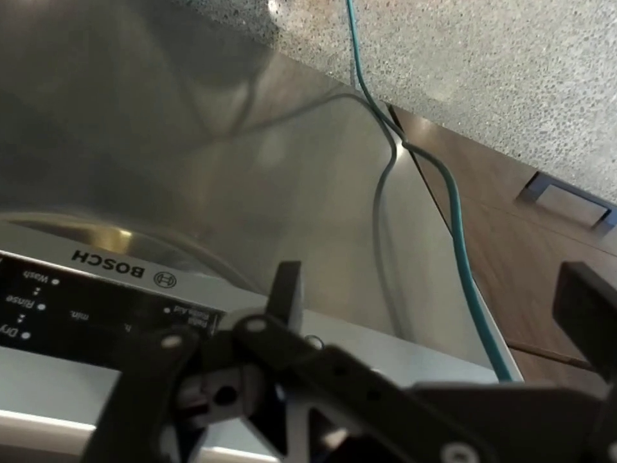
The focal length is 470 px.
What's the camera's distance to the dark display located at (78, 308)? 22.8 cm
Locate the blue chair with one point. not in view
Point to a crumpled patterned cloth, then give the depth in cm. crumpled patterned cloth not found
